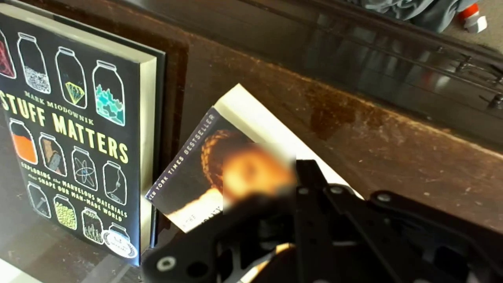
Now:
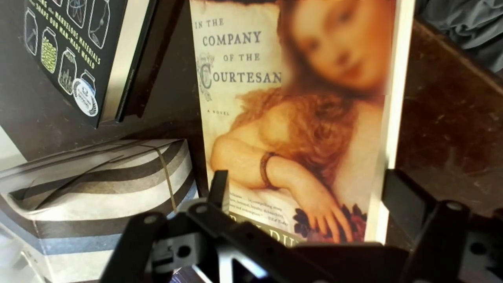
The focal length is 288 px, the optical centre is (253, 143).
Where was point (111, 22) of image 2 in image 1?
[128, 183]
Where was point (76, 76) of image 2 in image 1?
[103, 228]
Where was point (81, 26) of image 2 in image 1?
[95, 189]
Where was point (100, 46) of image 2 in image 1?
[123, 203]
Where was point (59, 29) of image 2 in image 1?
[70, 194]
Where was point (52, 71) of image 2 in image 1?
[74, 228]
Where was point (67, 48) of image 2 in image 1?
[86, 208]
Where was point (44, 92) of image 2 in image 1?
[63, 235]
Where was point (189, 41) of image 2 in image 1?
hidden
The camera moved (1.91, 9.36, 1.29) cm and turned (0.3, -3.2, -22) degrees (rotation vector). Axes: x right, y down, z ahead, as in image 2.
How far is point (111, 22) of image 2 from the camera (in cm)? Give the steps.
Match in image 1: (128, 183)
Lens distortion: small
Corrected for the turn = (128, 183) rotated by (-0.3, 3.2, 22) degrees = (140, 138)
Parallax in y = 138 - 22 = 116 px
Pixels from centre = 138 - 143 = -5 px
Depth = (focal length * move down - pixels from centre * move ahead) / parallax = (288 * 9.36 - (-5) * 1.29) / 116 = (2695.68 - (-6.45)) / 116 = 2702.13 / 116 = 23.3 cm
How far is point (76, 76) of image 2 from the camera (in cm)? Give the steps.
Match in image 1: (103, 228)
Lens distortion: small
Corrected for the turn = (103, 228) rotated by (-0.3, 3.2, 22) degrees = (102, 169)
Parallax in y = 169 - 76 = 93 px
Pixels from centre = 169 - 143 = 26 px
Depth = (focal length * move down - pixels from centre * move ahead) / parallax = (288 * 9.36 - 26 * 1.29) / 93 = (2695.68 - 33.54) / 93 = 2662.14 / 93 = 28.6 cm
